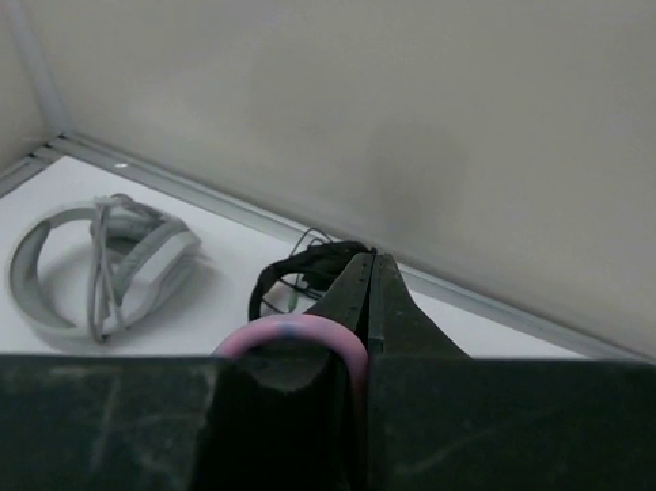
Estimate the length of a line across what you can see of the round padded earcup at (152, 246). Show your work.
Real span ≈ 10.2 cm
Edges: (112, 290), (177, 220)
Apparent span = √((177 - 112)² + (290 - 220)²) = 96 px
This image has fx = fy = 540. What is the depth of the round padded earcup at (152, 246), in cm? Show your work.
Depth = focal length × real span / apparent span = 540 × 10.2 / 96 = 57.4 cm
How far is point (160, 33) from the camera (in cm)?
67.9
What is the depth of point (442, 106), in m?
0.58
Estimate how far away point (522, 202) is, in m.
0.62
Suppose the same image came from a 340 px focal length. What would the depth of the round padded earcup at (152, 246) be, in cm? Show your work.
Depth = focal length × real span / apparent span = 340 × 10.2 / 96 = 36.1 cm
